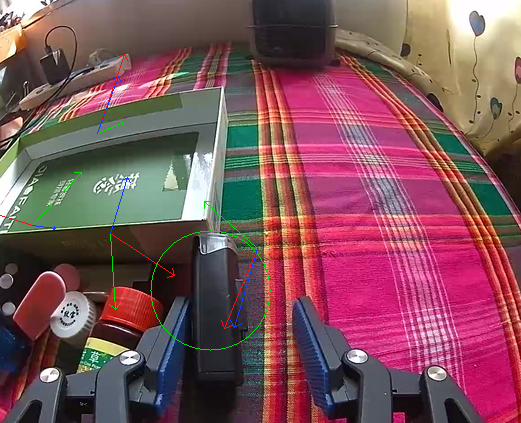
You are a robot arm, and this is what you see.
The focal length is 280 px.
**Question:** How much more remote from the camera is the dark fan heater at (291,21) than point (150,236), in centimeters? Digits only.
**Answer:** 17.6

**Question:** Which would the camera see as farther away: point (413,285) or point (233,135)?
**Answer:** point (233,135)

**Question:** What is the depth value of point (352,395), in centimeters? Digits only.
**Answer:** 6.2

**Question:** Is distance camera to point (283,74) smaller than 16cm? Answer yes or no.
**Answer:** No.

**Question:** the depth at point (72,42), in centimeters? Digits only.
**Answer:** 46.1

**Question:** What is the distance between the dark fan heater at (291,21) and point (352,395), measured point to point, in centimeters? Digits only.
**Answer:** 38.1

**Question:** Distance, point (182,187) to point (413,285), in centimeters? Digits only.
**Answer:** 15.7

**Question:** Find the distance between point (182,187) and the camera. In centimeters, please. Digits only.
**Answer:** 18.5

